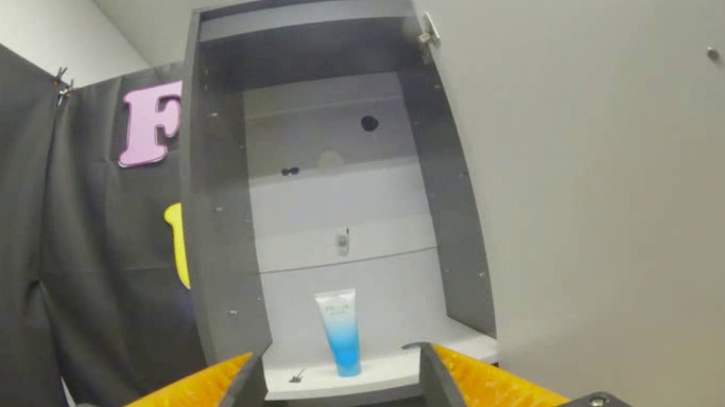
Determine whether the surface at (559, 162) is positioned at a distance of less than 70cm from the camera. Answer yes or no. Yes
Determine whether the surface at (535, 262) is positioned at a distance of less than 60cm from the camera. Answer yes or no. Yes
Determine whether the surface at (372, 285) is positioned at a distance of less than 100cm from the camera. Answer yes or no. Yes
Determine whether the surface at (360, 161) is positioned at a distance of less than 50cm from the camera. Answer yes or no. No
Determine whether the surface at (86, 68) is positioned at a distance of less than 300cm from the camera. Answer yes or no. Yes
